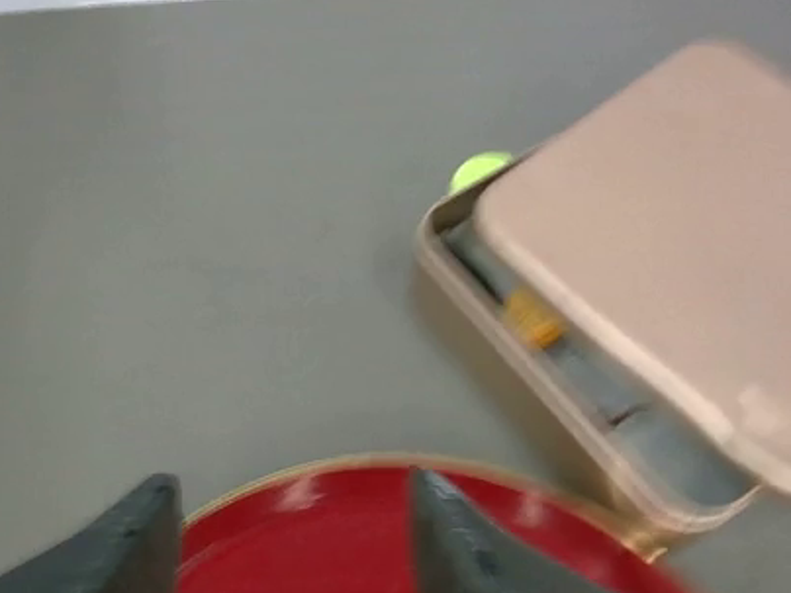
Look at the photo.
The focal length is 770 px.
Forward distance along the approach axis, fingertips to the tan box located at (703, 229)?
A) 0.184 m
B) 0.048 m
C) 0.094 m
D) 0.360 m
A
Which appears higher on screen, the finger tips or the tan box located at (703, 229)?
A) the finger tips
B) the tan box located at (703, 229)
B
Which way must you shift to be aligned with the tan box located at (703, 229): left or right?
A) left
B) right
B
